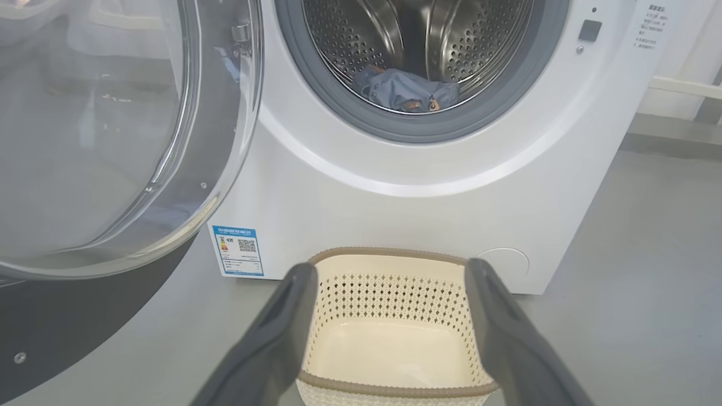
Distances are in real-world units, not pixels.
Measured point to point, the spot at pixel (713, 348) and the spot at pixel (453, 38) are 0.74m apart.
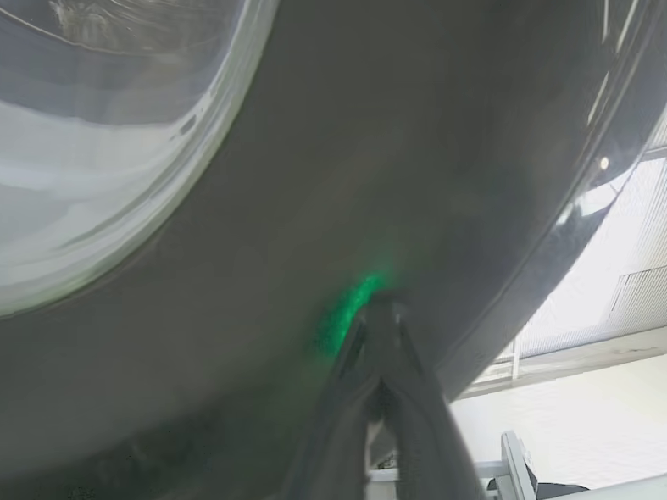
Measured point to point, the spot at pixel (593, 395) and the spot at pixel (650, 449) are 0.29m apart.
